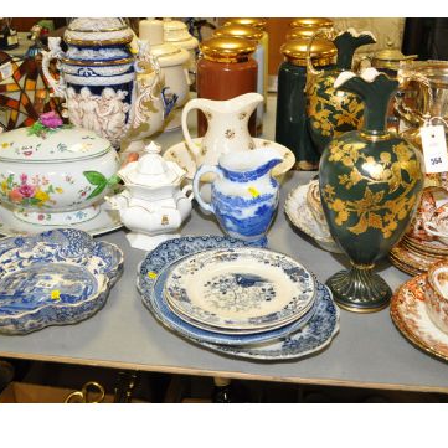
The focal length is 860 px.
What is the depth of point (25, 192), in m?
1.630
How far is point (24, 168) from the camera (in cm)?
161.6
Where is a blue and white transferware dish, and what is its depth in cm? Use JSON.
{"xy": [263, 350], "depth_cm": 136.5}
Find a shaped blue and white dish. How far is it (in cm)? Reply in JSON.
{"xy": [37, 281], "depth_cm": 153.4}
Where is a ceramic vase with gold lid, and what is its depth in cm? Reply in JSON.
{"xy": [369, 192], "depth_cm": 138.0}
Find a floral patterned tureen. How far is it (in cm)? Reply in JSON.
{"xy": [47, 170], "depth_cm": 161.8}
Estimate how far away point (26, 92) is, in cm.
199.2
